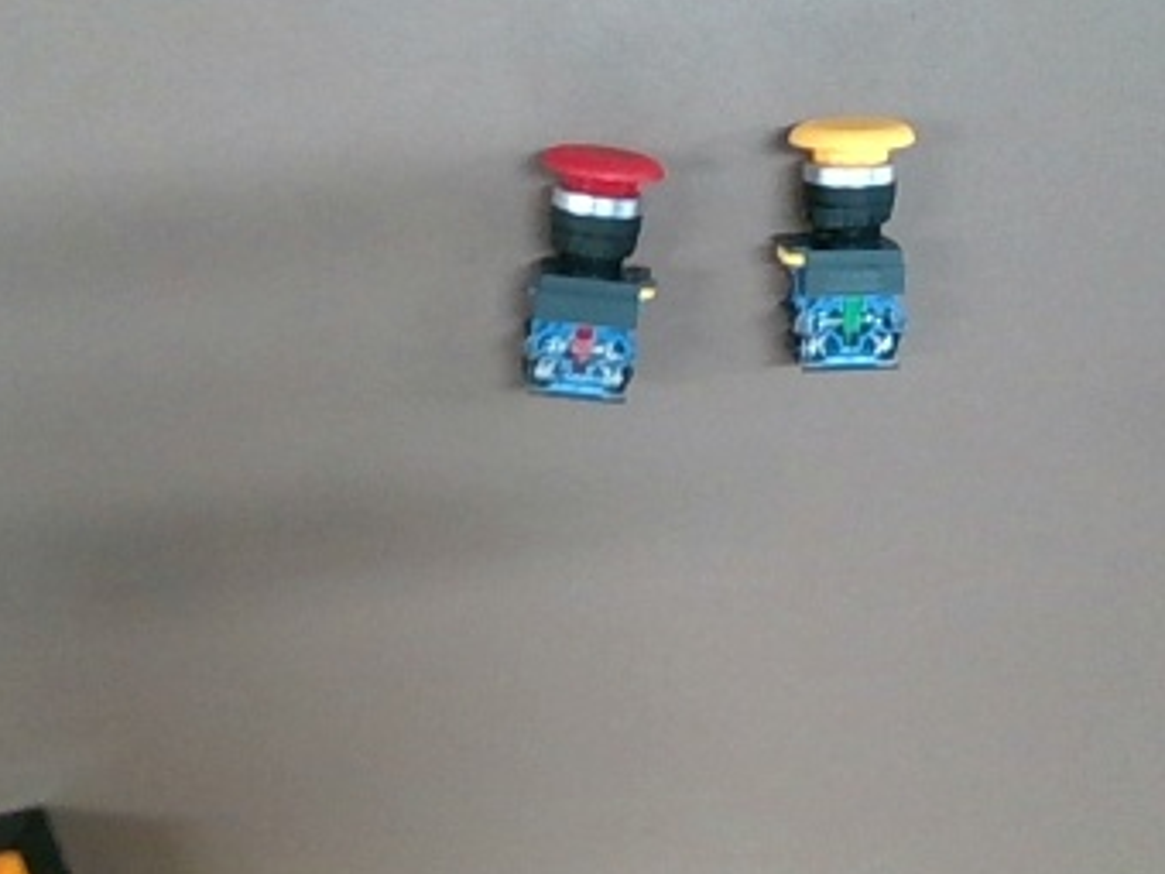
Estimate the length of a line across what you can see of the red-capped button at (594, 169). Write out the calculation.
Actual span ≈ 3.8 cm
Endpoints: (541, 161), (663, 181)
Span in the image = √((663 − 541)² + (181 − 161)²) = 124 px
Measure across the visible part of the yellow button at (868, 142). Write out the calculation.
Actual span ≈ 3.7 cm
Endpoints: (789, 142), (913, 142)
Span in the image = 913 − 789 = 124 px
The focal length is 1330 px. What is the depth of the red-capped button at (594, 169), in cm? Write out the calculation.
Depth = focal length × actual span ÷ span in the image = 1330 × 3.8 ÷ 124 = 40.8 cm
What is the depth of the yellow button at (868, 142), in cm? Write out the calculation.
Depth = focal length × actual span ÷ span in the image = 1330 × 3.7 ÷ 124 = 39.7 cm
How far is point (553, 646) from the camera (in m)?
0.484
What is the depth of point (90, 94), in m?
0.417
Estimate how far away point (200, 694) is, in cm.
48.3
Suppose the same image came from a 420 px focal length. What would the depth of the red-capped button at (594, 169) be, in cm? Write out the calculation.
Depth = focal length × actual span ÷ span in the image = 420 × 3.8 ÷ 124 = 12.9 cm
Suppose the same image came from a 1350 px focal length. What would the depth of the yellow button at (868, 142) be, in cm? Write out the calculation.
Depth = focal length × actual span ÷ span in the image = 1350 × 3.7 ÷ 124 = 40.3 cm
